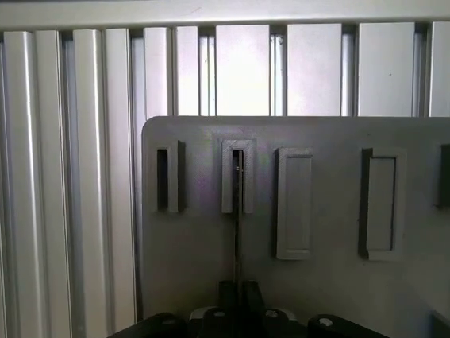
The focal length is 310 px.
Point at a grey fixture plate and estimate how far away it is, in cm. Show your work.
Pixel: (388, 294)
Edges: (304, 319), (306, 117)
Size in the image = sqrt((306 - 304)^2 + (319 - 117)^2) = 202 px
Real size: about 11.1 cm
Distance = focal length * real size / size in the image = 310 * 11.1 / 202 = 17.0 cm
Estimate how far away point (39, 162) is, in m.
0.181
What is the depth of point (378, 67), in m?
0.172
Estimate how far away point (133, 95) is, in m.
0.179
